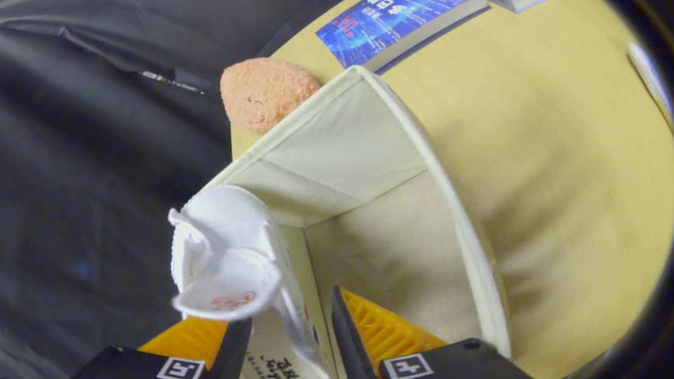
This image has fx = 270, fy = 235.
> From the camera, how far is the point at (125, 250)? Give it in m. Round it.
0.37 meters
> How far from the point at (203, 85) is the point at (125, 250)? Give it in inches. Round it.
22 inches
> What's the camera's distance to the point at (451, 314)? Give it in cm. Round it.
22 centimeters
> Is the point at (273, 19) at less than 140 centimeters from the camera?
Yes
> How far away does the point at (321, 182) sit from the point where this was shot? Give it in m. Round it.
0.22 meters
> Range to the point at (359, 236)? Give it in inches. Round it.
11 inches
